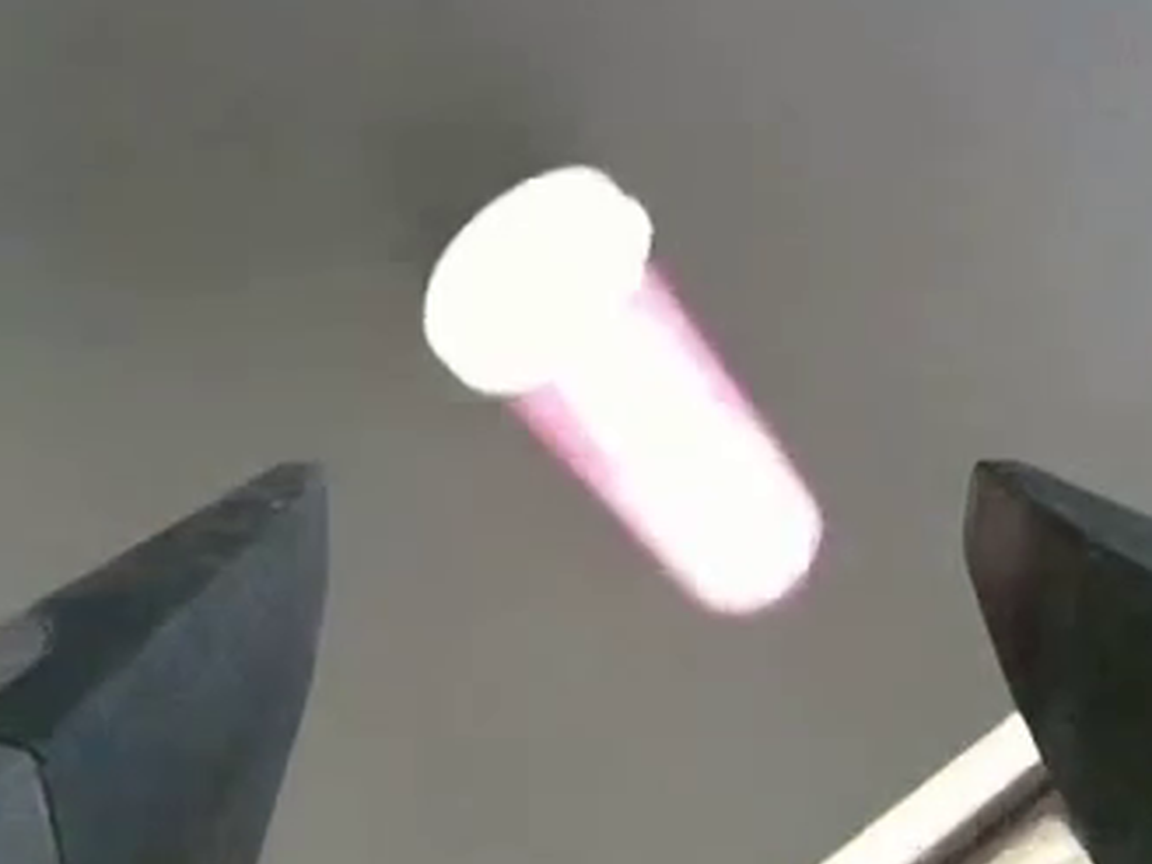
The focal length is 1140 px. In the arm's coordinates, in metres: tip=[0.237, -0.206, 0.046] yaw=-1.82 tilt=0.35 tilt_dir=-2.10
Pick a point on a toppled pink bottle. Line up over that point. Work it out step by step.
Toppled pink bottle: at (621, 390)
Where the gripper would land: (537, 371)
Error right in the image ≈ 0.012 m
Error up in the image ≈ -0.007 m
Image right, in the arm's axes = (cos(yaw), sin(yaw)) = (cos(-1.82), sin(-1.82)) = (-0.247, -0.969)
Image up, in the arm's axes = (-sin(yaw), cos(yaw)) = (0.969, -0.247)
Move = error right * image right + error up * image up = 0.012 * (-0.247, -0.969) + (-0.007) * (0.969, -0.247) = (-0.010, -0.010) m
Goal = tip + move = (0.237, -0.206) + (-0.010, -0.010) = (0.227, -0.216) m
Length of the move = sqrt((-0.010)^2 + (-0.010)^2) = 0.014 m
Already lined up (within 0.02 m)? 0.014 < 0.02, so yes
